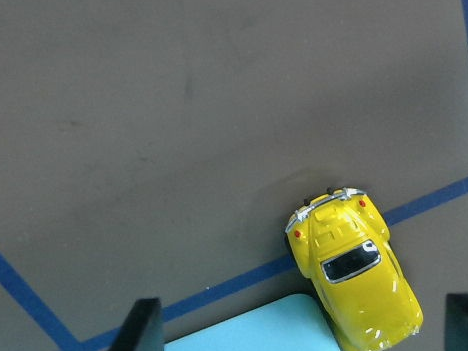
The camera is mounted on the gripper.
* **the car at (x=338, y=235) width estimate:** 0.040 metres
